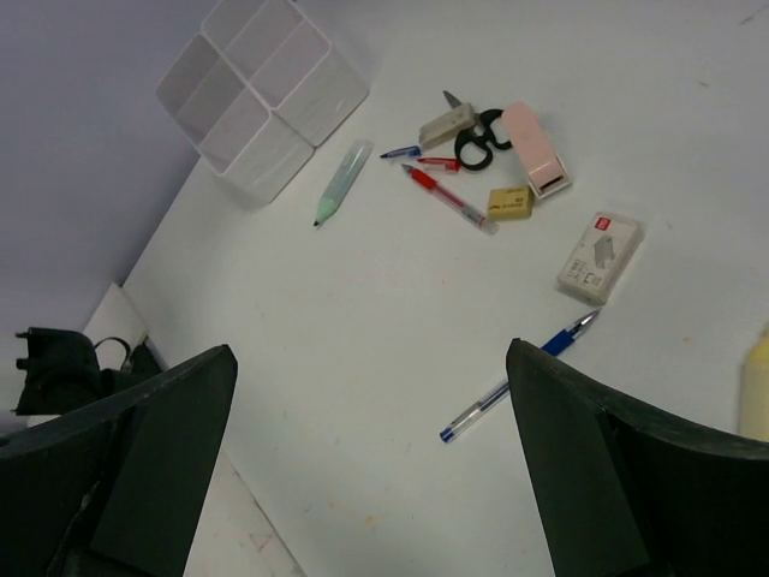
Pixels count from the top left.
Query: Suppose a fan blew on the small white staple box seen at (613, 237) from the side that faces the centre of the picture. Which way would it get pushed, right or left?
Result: right
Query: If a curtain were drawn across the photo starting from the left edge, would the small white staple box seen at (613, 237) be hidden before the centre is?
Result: no
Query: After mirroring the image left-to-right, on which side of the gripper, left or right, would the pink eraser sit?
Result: left
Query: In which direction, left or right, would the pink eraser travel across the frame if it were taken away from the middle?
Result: right
